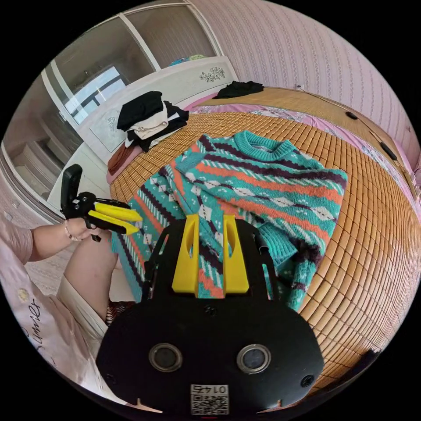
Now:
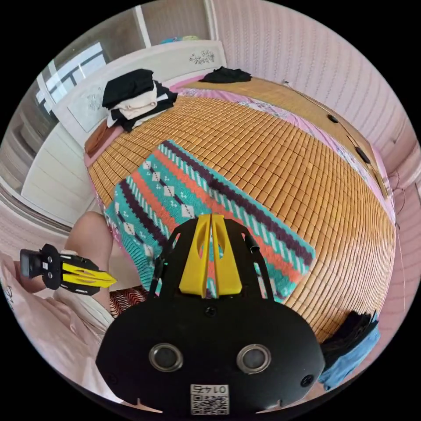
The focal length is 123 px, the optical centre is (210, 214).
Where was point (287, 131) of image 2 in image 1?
[304, 133]
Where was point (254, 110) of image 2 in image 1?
[266, 117]
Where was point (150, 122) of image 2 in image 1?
[165, 141]
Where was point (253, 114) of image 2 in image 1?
[265, 121]
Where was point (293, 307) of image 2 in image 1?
hidden
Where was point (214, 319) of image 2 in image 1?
on the gripper
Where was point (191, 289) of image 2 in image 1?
on the gripper
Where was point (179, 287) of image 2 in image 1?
on the gripper
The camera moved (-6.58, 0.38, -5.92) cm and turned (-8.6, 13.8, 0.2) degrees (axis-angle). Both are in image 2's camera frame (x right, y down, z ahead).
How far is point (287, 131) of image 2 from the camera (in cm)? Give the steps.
Match in image 1: (304, 133)
Lens distortion: too large to triangulate
Estimated depth ~ 43.9 cm
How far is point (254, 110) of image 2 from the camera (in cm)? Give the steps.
Match in image 1: (266, 117)
Lens distortion: too large to triangulate
Estimated depth ~ 52.6 cm
